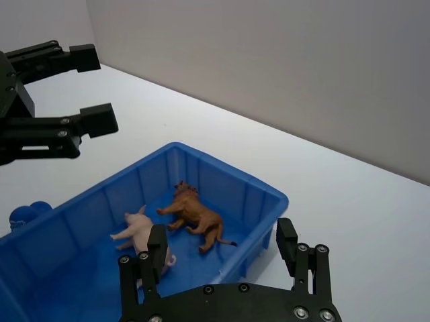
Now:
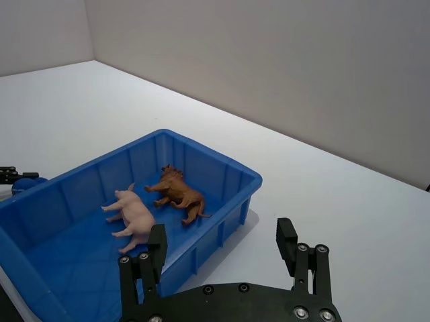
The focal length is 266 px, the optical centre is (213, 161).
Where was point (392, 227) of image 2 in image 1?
out of view
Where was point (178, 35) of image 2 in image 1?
[186, 35]
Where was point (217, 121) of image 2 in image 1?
[231, 126]
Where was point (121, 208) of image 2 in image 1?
[131, 236]
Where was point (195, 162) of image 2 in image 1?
[211, 178]
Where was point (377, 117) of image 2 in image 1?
[412, 120]
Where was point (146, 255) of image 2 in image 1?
on the gripper
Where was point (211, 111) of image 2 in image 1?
[224, 115]
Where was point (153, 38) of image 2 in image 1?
[160, 39]
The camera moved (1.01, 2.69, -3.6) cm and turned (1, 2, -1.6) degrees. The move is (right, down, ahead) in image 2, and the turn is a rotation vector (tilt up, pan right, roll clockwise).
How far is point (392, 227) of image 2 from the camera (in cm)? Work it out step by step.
Match in image 1: out of view, so can't triangulate
Depth by eye ≈ 35.7 cm
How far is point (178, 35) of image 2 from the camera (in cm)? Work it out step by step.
Match in image 1: (186, 35)
Lens distortion: small
With the camera's turn undone = (186, 35) rotated by (-1, -2, 1.6) degrees = (180, 39)
Parallax in y = 39 - 35 = 4 px, too small to triangulate
Depth by eye ≈ 60.4 cm
